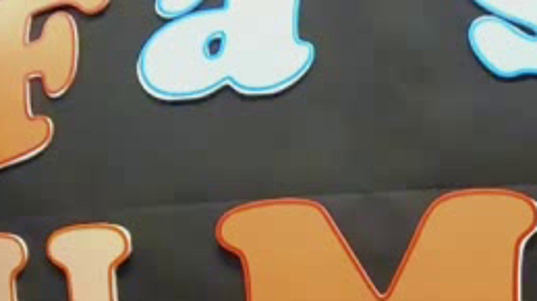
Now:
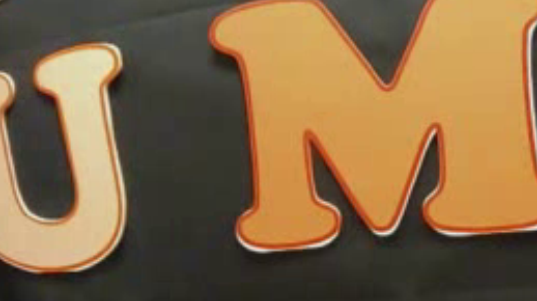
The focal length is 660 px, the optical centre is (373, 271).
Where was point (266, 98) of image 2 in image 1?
[265, 300]
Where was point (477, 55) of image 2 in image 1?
[470, 268]
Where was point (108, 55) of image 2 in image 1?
[119, 237]
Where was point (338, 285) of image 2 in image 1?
out of view
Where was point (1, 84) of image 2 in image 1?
[15, 247]
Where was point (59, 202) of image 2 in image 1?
out of view
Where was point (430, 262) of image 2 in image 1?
out of view
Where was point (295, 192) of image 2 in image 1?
out of view
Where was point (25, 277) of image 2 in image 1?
out of view
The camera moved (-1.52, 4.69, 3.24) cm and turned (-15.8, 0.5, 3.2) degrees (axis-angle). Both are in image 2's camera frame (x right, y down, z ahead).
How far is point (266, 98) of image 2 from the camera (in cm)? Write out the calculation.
Same point in image 1: (265, 300)
Lens distortion: too large to triangulate
Estimated depth ~ 69.6 cm
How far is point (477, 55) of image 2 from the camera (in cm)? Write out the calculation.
Same point in image 1: (470, 268)
Lens distortion: too large to triangulate
Estimated depth ~ 64.3 cm
